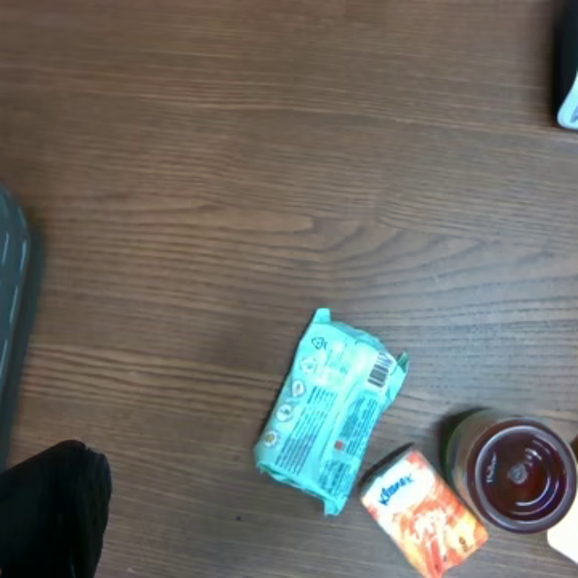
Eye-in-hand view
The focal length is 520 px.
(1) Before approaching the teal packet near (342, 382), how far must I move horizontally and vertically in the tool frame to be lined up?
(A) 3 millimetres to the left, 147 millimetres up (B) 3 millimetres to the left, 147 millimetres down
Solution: (B)
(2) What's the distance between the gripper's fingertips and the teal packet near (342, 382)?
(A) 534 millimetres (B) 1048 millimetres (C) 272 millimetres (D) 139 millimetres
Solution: (C)
